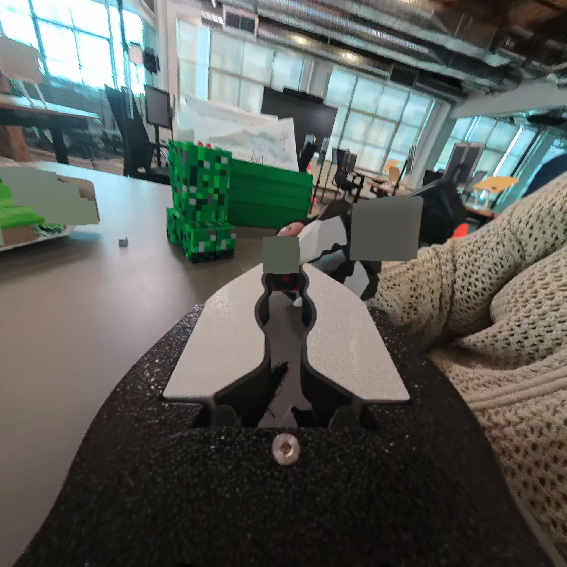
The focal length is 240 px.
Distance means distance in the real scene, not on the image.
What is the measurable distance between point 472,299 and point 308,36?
655.4 centimetres

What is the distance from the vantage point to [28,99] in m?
1.868

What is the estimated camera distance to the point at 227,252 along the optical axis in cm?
36.3

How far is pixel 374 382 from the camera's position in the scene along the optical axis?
67 mm

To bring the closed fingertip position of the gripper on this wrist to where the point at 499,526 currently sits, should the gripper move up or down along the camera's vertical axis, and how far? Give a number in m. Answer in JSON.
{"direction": "down", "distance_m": 0.053}

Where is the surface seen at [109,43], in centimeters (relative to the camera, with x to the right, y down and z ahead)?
(-297.9, -411.1, 407.0)

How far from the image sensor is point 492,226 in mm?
329

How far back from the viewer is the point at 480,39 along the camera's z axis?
3.607m

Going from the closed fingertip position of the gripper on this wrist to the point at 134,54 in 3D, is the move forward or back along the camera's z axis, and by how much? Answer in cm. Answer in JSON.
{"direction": "forward", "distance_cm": 385.5}

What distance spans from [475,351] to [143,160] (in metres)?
2.277

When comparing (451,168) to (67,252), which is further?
(451,168)

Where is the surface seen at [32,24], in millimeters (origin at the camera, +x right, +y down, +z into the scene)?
(-4015, -4143, 3803)

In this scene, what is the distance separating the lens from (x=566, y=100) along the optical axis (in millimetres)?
3684

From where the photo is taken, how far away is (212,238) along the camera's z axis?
0.335 meters

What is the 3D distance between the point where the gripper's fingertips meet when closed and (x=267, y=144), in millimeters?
503

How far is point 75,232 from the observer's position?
0.341 metres

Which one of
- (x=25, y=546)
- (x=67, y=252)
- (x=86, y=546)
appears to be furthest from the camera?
(x=67, y=252)

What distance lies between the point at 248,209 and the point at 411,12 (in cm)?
517.3

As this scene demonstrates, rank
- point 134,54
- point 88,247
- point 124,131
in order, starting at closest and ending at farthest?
1. point 88,247
2. point 124,131
3. point 134,54

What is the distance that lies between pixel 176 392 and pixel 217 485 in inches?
1.07

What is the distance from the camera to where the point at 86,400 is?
0.154 metres

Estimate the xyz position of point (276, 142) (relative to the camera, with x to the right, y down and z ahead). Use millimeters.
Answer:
(-15, -323, 544)

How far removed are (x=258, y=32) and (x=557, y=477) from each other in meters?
6.946

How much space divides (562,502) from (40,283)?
0.467m

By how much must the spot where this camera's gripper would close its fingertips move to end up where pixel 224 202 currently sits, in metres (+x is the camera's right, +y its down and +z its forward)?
(-0.088, -0.112, 0.211)

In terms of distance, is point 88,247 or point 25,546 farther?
point 88,247

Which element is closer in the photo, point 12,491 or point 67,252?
point 12,491
